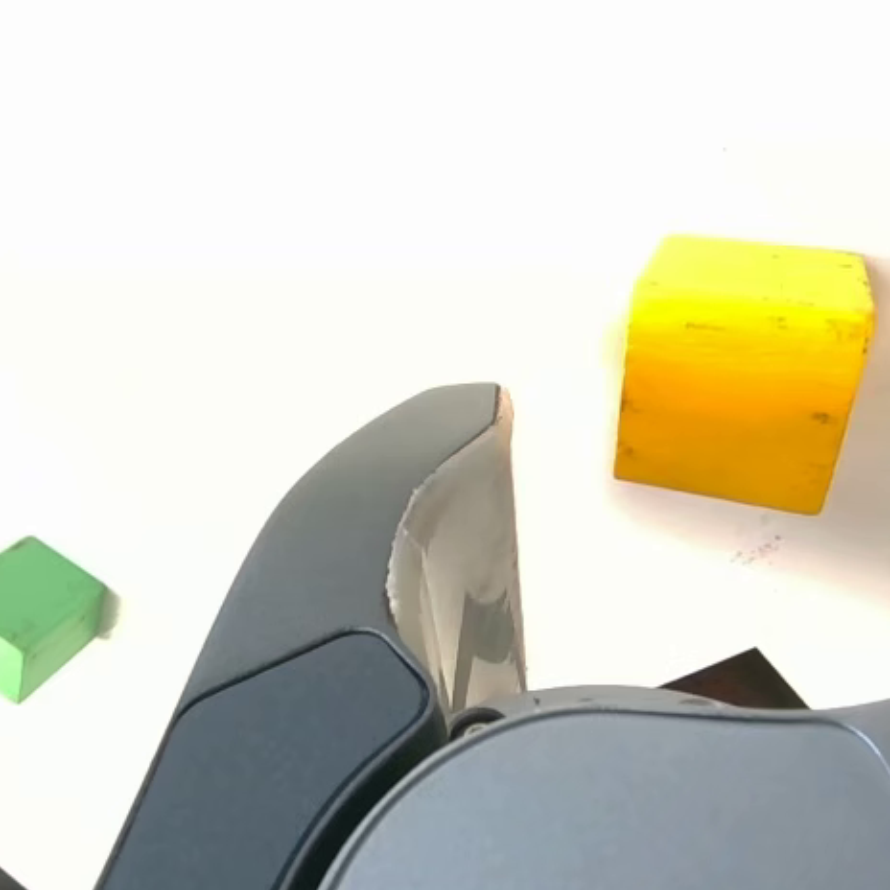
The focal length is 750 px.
Q: Width of the yellow cube at (x=747, y=344) please. Report lengths in inches. Reply in plain English.
A: My estimate is 1.6in.
Q: Give the 3D distance separating the yellow cube at (x=747, y=344) and the green cube at (x=14, y=622). Report lengths in inches. Reply in plain English.
A: Straight line: 11.1in.
Q: What distance separates the green cube at (x=14, y=622) from the camera? Report lengths in inches. Reply in plain English.
A: Somewhere near 11.0in.
